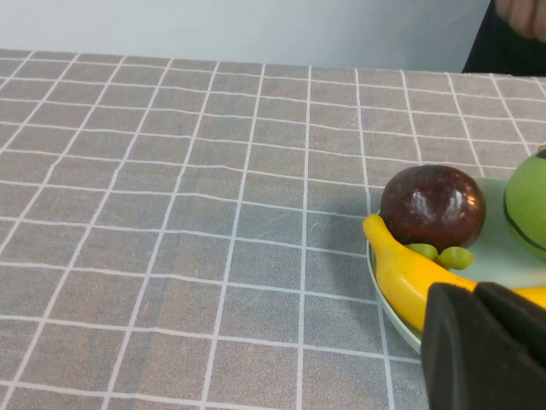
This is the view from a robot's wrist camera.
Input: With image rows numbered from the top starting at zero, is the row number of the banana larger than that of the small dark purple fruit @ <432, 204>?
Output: yes
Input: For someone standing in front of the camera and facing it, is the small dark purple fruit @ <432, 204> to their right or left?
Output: left
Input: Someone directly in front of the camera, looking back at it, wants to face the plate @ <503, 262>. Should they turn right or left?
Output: left
